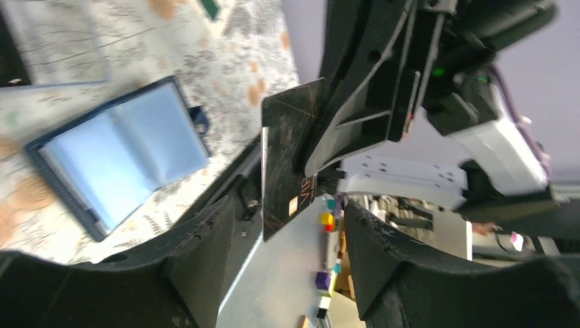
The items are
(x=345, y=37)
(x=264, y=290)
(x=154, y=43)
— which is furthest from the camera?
(x=264, y=290)

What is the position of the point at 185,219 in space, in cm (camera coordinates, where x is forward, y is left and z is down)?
(37.4, 13.5, 6.7)

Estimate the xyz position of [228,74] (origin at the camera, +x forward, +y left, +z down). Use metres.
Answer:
(0.471, 0.101, -0.149)

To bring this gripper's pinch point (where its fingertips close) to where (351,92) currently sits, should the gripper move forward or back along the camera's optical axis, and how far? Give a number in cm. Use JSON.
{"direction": "forward", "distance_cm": 2.3}

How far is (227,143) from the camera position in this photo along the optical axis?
18.17 inches

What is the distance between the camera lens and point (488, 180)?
448mm

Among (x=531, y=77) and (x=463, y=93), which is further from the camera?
(x=531, y=77)

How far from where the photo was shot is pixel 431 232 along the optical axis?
48.27 inches

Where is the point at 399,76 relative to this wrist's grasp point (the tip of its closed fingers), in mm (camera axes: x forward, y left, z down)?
(40, -72, -77)

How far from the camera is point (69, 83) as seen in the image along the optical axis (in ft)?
0.83

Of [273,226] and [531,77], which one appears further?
[531,77]

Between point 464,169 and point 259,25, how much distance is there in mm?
450

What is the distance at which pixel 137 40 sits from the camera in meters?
0.32

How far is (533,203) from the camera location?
1.283 ft

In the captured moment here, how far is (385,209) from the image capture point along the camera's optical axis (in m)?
1.48

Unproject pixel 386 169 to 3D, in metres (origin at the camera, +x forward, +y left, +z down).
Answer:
(0.475, -0.154, 0.004)

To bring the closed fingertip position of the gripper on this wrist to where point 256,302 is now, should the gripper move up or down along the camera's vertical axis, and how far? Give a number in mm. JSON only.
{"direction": "down", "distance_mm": 220}

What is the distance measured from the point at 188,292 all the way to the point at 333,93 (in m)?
0.13

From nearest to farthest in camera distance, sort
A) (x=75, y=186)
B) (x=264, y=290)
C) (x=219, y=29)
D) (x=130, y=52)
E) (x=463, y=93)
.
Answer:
(x=75, y=186)
(x=463, y=93)
(x=130, y=52)
(x=219, y=29)
(x=264, y=290)

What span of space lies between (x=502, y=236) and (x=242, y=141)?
876 millimetres

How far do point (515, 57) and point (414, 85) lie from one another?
0.55 m

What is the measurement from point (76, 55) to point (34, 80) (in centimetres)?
4.5

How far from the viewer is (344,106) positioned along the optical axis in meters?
0.17

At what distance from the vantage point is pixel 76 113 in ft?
0.84

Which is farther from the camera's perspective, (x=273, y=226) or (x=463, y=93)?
(x=463, y=93)

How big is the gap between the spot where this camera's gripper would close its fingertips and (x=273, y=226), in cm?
3.6

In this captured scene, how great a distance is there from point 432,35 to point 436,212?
116.6cm
